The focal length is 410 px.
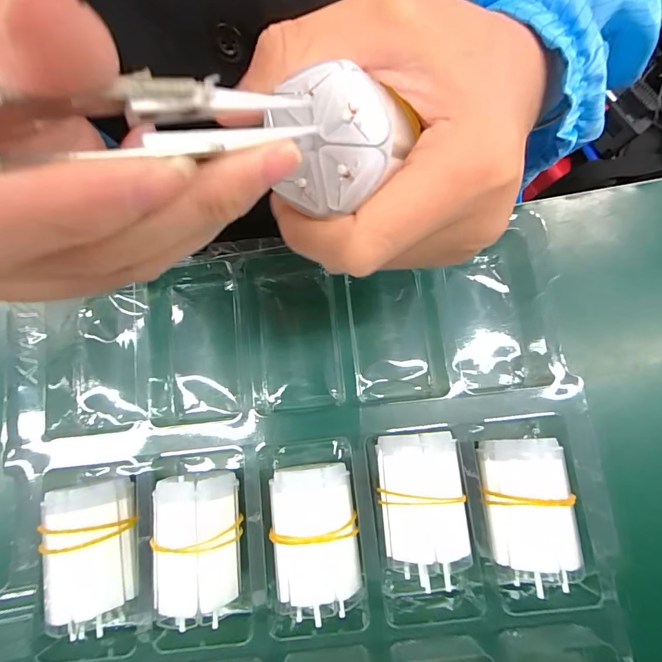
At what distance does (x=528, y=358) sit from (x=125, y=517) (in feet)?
0.732

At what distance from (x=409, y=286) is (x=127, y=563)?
20.0cm

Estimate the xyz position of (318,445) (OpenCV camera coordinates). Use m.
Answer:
(-0.007, 0.063, 0.223)

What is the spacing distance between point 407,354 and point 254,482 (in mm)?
106

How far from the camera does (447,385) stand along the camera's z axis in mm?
228

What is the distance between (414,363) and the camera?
0.755 ft

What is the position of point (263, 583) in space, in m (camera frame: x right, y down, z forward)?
(-0.031, 0.116, 0.188)

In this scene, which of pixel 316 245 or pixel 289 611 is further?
pixel 289 611

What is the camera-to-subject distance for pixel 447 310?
0.781ft

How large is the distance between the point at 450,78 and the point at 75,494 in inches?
8.61

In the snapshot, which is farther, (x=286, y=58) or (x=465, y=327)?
(x=465, y=327)

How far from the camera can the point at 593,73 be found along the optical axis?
0.156 m

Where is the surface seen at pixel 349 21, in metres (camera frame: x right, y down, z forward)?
(0.005, -0.085, 0.112)

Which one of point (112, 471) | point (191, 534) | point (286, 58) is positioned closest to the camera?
point (286, 58)

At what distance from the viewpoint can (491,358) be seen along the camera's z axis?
0.753 ft

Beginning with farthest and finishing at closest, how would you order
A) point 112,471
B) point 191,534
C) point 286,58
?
point 112,471 → point 191,534 → point 286,58

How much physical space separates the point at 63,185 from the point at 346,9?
9.1 cm

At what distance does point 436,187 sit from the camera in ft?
0.349

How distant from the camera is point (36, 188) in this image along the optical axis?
6.7 cm

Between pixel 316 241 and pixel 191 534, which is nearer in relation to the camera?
pixel 316 241

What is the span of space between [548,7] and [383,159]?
0.106 m

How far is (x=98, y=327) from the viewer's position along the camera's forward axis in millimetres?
239

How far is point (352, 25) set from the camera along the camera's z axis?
11.2cm
